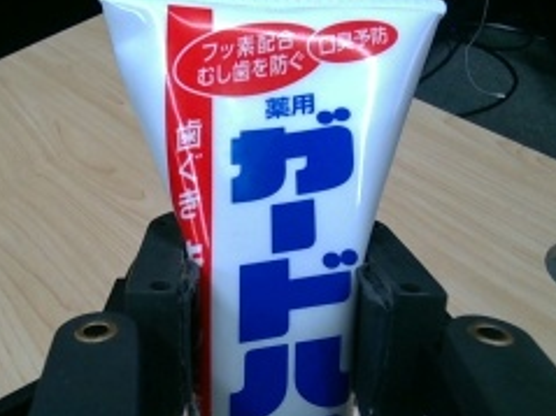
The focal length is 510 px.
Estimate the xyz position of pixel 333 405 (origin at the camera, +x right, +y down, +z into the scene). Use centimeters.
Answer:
(1.0, 3.5, 8.9)

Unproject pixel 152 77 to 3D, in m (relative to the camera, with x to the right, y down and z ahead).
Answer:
(-0.020, -0.020, 0.078)

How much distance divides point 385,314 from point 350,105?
0.033 meters

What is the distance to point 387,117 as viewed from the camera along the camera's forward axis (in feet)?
0.273

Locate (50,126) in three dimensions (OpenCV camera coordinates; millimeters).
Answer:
(-204, -73, 437)

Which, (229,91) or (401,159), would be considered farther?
(401,159)

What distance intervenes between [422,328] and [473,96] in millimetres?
1638

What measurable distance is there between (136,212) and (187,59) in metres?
0.301

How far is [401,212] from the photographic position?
0.361m

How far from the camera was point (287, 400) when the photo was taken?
0.285 ft

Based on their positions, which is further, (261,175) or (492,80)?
(492,80)

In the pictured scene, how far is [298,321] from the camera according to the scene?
0.085m

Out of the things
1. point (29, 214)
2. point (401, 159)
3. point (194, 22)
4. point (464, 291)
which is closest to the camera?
point (194, 22)

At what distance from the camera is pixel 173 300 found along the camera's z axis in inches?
2.84

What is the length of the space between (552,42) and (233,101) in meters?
1.702

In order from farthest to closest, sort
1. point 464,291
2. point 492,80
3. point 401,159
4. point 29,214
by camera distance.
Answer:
point 492,80, point 401,159, point 29,214, point 464,291

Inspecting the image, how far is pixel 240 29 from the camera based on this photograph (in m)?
0.076

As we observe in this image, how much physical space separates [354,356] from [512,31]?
200.2 centimetres

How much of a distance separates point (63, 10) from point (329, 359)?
753 mm

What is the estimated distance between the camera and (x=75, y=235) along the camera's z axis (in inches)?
13.65

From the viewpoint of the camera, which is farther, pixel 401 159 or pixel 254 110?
pixel 401 159

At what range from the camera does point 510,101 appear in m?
1.558

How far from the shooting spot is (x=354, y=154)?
83mm
